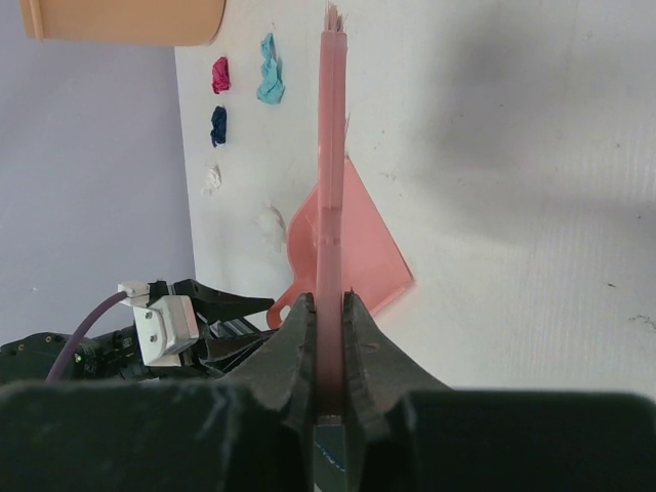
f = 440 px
From the camera, how far is the point at (x=314, y=84), in centimeters?
Close to 45.0 cm.
From the camera, how far is the point at (x=536, y=150), in centimeters?
Close to 25.0 cm.
From the camera, how far is the point at (x=144, y=217), in centimeters?
Close to 95.9 cm.
From the camera, how far is the point at (x=357, y=176), in centimeters?
Close to 40.6 cm.
From the camera, how far is the point at (x=487, y=132), in centimeters?
Close to 27.6 cm.
